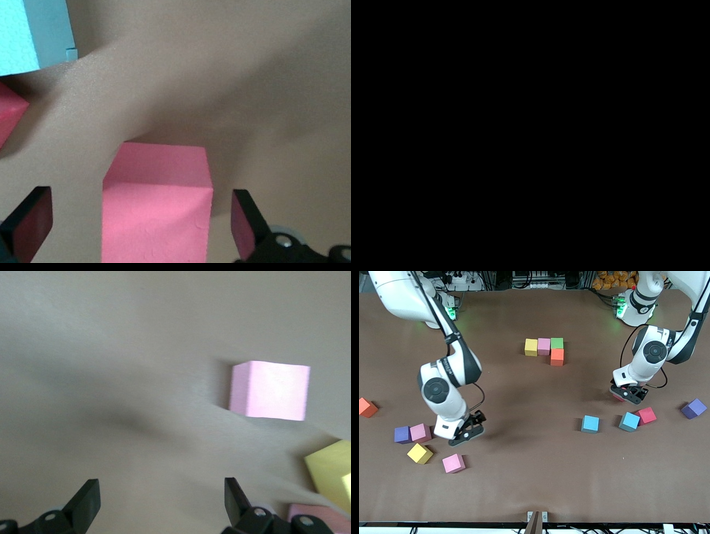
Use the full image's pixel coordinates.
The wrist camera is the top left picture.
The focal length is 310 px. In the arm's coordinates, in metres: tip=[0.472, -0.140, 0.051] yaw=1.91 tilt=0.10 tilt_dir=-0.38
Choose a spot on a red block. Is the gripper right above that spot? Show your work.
Red block: at (157, 209)
Spot straight below the gripper: (142, 204)
Gap right in the picture ~ 0.008 m
Gap up in the picture ~ -0.003 m
Picture right, in the arm's axes = (cos(yaw), sin(yaw)) = (cos(1.91), sin(1.91)) = (-0.333, 0.943)
Picture up, in the arm's axes = (-sin(yaw), cos(yaw)) = (-0.943, -0.333)
Move = gap right * picture right + gap up * picture up = 0.008 * (-0.333, 0.943) + (-0.003) * (-0.943, -0.333) = (0.000, 0.009) m
Goal = tip + move = (0.472, -0.140) + (0.000, 0.009) = (0.472, -0.131) m
Distance to move = sqrt(0.000**2 + 0.009**2) = 0.009 m
Lined up (within 0.02 m)? 0.009 < 0.02, so yes
